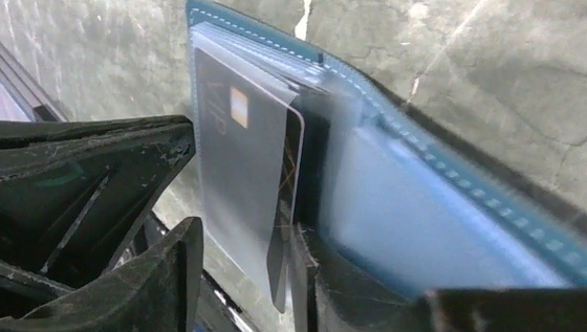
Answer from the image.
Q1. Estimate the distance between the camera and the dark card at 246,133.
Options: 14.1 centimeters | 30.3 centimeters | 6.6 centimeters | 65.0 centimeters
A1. 14.1 centimeters

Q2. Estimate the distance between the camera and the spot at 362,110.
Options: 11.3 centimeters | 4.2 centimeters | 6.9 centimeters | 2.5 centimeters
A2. 11.3 centimeters

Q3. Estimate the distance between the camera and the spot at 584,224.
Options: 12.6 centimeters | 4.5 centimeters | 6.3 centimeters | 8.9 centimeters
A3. 8.9 centimeters

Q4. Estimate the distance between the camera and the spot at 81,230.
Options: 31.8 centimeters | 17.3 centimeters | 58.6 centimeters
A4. 17.3 centimeters

